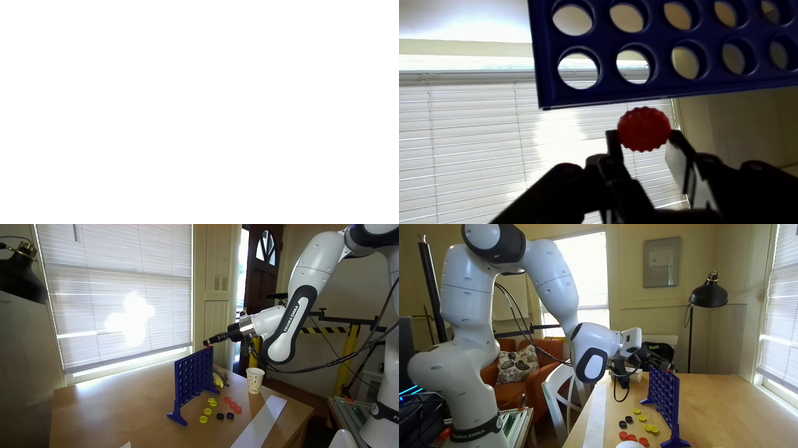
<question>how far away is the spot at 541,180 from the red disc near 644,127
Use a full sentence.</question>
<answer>As the crow flies, the red disc near 644,127 to the spot at 541,180 is 7.0 centimetres.</answer>
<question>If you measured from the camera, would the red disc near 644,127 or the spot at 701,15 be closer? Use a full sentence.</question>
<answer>Looking at the red disc near 644,127 and the spot at 701,15, what sits nearer the lens is the red disc near 644,127.</answer>
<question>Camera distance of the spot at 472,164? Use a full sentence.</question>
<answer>In camera coordinates, the spot at 472,164 has a depth of 65.9 centimetres.</answer>
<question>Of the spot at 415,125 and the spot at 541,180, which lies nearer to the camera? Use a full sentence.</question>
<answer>Of the spot at 415,125 and the spot at 541,180, nearest the camera position is the spot at 541,180.</answer>
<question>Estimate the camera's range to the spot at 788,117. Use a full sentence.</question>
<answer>From where the picture was taken, the spot at 788,117 is about 104.9 centimetres away.</answer>
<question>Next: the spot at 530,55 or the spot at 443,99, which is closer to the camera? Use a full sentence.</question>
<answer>Comparing how far the spot at 530,55 and the spot at 443,99 are from the camera, the nearer is the spot at 443,99.</answer>
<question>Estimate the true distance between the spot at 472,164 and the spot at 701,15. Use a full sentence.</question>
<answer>A straight line from the spot at 472,164 to the spot at 701,15 would be 63.0 centimetres long.</answer>
